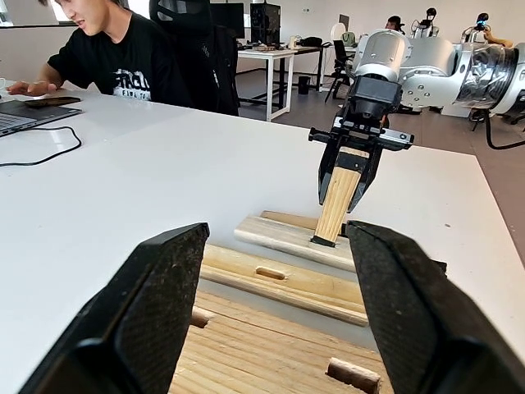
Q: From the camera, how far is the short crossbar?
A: Maybe 24.8 centimeters.
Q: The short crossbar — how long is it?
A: I'd put the short crossbar at 10.5 centimeters.
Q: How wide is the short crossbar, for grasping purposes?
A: 2.5 centimeters
